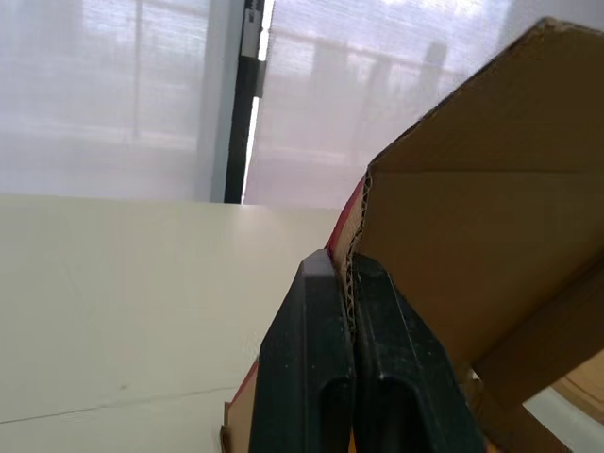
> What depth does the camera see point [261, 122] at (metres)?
I'd say 0.806 m.
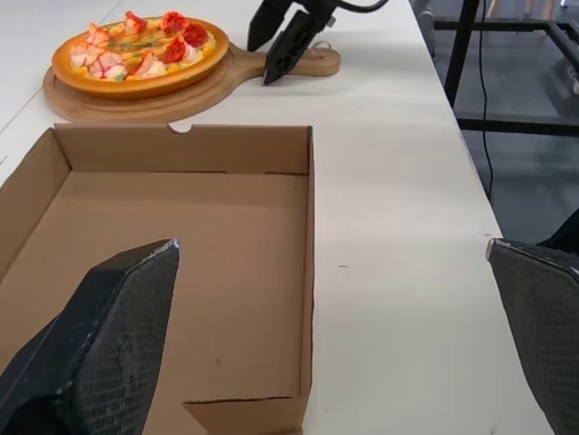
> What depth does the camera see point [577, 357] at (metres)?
I'd say 0.069 m.
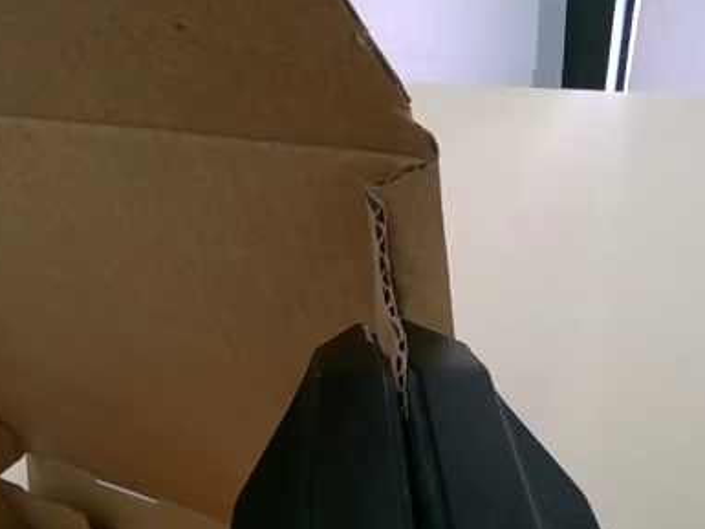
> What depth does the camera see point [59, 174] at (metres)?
I'd say 0.113 m.
